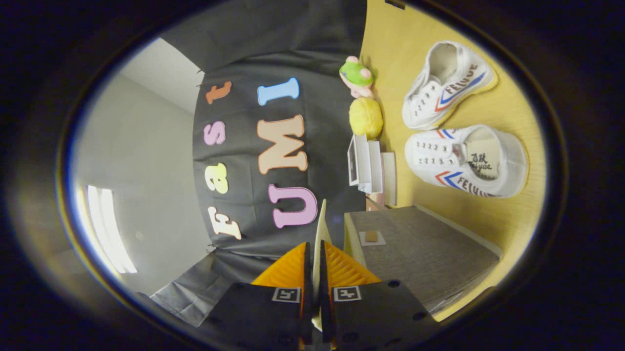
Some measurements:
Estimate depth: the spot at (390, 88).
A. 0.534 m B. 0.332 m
B

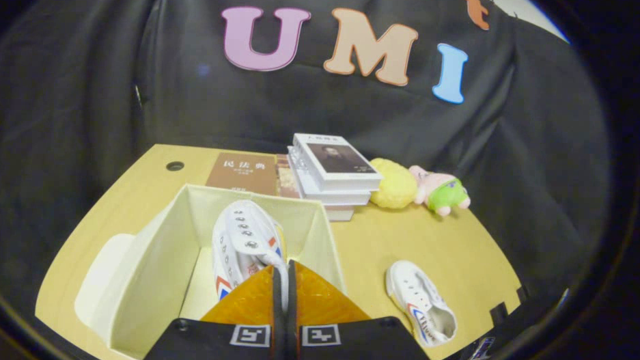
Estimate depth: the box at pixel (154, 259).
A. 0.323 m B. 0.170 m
B

